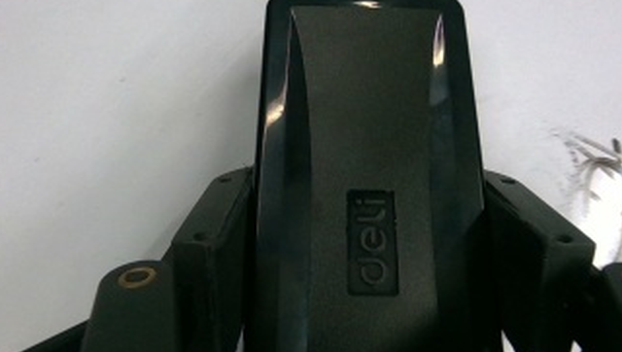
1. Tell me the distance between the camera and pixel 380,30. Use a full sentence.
The depth of pixel 380,30 is 3.5 inches.
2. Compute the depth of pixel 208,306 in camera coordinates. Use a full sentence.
The photo places pixel 208,306 at a depth of 2.5 inches.
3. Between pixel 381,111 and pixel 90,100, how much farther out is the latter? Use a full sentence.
The depth of pixel 90,100 exceeds that of pixel 381,111 by 2.1 inches.
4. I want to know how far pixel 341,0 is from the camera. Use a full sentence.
Pixel 341,0 lies at roughly 3.6 inches from the camera.
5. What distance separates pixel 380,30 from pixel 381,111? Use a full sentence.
The estimated distance from pixel 381,111 to pixel 380,30 is 0.7 inches.
